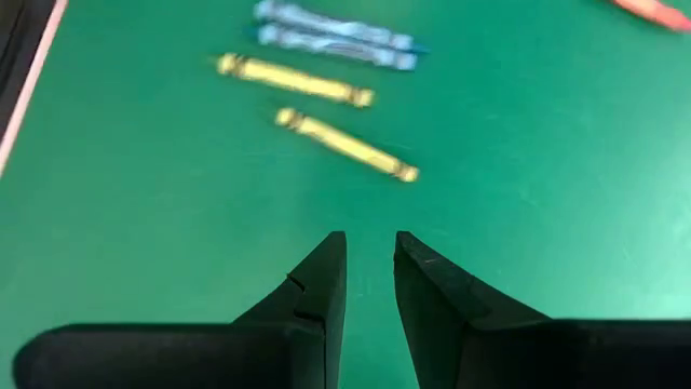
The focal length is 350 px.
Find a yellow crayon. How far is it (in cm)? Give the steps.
Position in the image: (292, 119)
Edge pixels: (277, 112), (417, 177)
Size in the image = sqrt((417 - 277)^2 + (177 - 112)^2) = 154 px
Real size ≈ 8.1 cm
Depth = focal length * real size / size in the image = 350 * 8.1 / 154 = 18.4 cm
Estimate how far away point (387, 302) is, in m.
0.197
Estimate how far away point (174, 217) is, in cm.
18.7
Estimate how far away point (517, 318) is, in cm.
6.0
